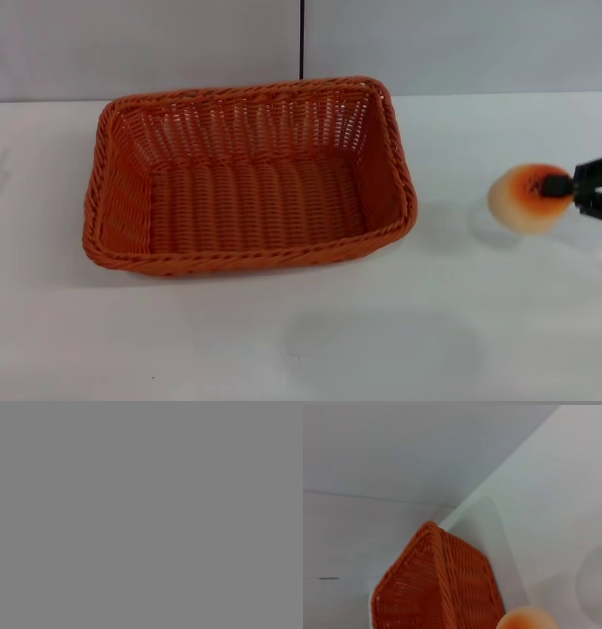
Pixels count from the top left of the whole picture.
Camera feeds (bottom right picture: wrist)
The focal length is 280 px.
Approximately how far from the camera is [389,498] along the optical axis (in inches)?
16.29

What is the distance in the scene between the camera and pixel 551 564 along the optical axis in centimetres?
30.0

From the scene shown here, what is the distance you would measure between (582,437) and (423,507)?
25.5 cm

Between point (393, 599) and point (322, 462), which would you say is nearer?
point (322, 462)

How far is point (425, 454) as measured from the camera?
340 millimetres

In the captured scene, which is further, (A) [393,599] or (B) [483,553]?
(A) [393,599]

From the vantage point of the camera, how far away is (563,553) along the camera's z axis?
289 millimetres

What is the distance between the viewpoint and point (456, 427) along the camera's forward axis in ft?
1.021

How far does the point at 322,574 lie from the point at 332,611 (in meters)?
0.366

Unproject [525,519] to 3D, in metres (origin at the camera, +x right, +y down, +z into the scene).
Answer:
(0.083, 0.003, 0.338)

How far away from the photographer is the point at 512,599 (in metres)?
0.345

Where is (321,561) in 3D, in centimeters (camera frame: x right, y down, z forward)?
(-26.3, 8.7, 56.2)

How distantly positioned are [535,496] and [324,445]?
0.773ft

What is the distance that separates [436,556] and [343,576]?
0.426 meters

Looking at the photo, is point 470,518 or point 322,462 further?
point 470,518

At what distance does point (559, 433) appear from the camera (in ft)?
1.007

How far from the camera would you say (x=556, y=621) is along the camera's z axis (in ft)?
0.948
